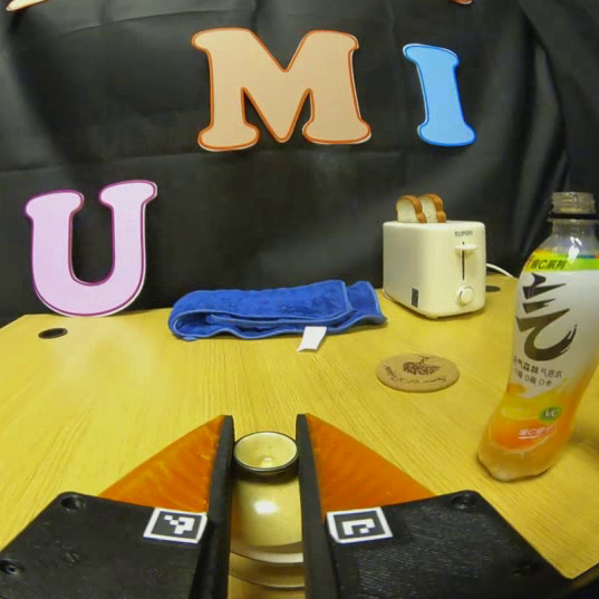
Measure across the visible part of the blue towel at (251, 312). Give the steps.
Real size ~ 37.9 cm
Edges: (168, 319), (377, 303)
Apparent size = sqrt((377 - 168)**2 + (319 - 303)**2) = 210 px
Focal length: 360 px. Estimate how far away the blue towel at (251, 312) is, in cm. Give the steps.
Depth = focal length * real size / apparent size = 360 * 37.9 / 210 = 65.0 cm
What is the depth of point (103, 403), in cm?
33.4
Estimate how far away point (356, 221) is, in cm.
83.9
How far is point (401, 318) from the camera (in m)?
0.596
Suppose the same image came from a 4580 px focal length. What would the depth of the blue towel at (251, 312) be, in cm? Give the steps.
Depth = focal length * real size / apparent size = 4580 * 37.9 / 210 = 826.6 cm
